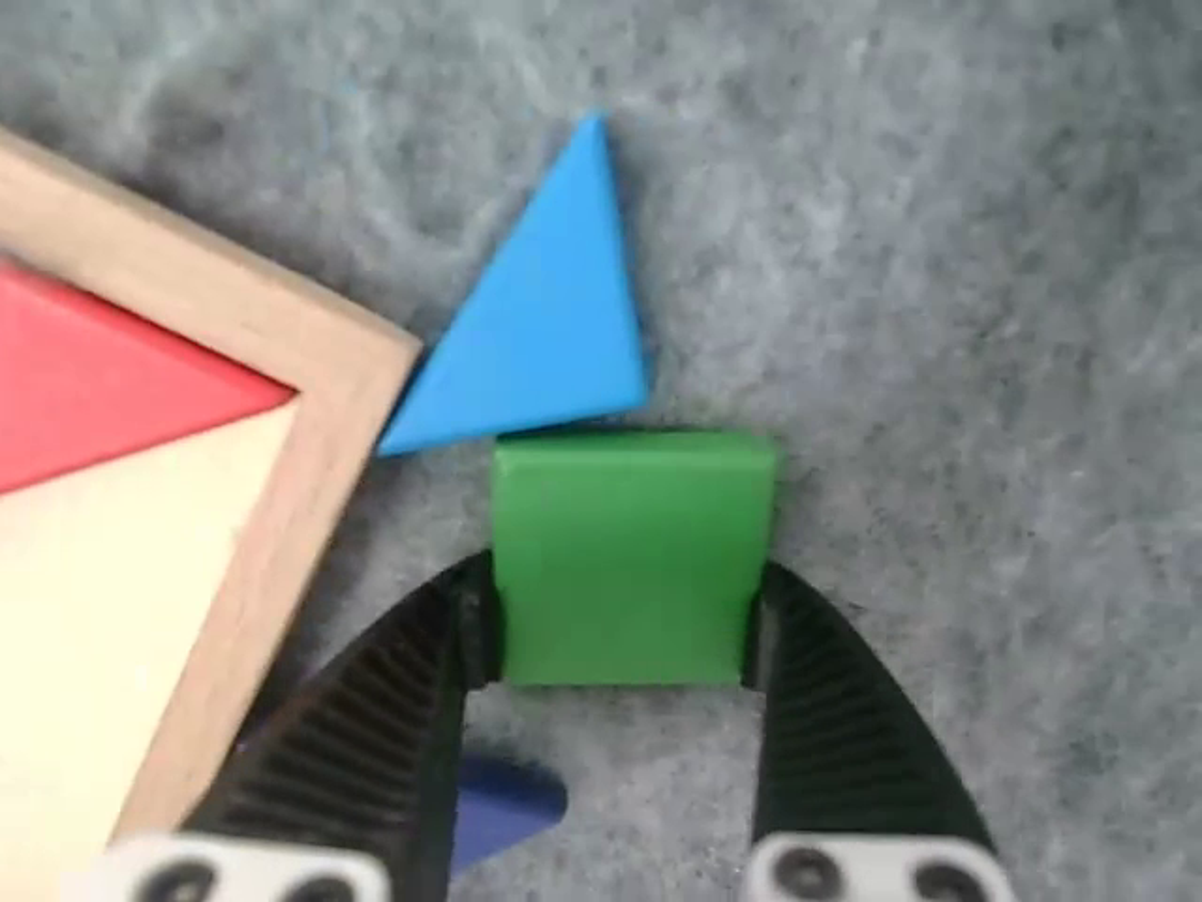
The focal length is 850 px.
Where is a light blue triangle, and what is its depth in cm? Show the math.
Position in the image: (536, 331)
Opposite edges: (479, 279), (647, 389)
Span in pixels = √((647 - 479)² + (389 - 279)²) = 201 px
Real span ≈ 2.4 cm
Distance = focal length · real span / span in pixels = 850 · 2.4 / 201 = 10.1 cm
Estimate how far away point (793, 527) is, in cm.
12.2
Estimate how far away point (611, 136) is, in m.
0.103
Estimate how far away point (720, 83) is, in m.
0.103
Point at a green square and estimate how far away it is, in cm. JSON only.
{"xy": [635, 555], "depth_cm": 11.0}
